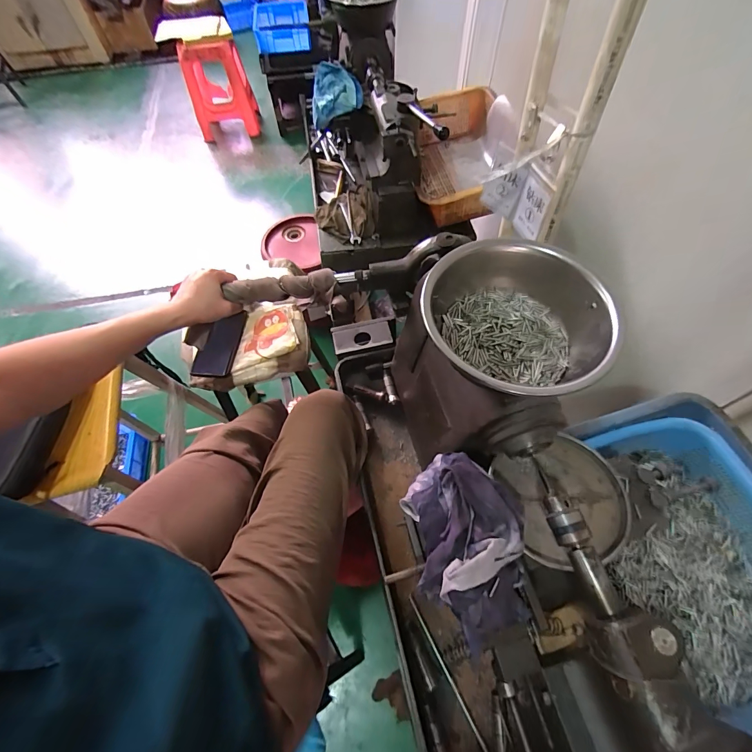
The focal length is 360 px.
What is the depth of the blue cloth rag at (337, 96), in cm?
83.7
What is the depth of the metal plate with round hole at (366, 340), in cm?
72.0
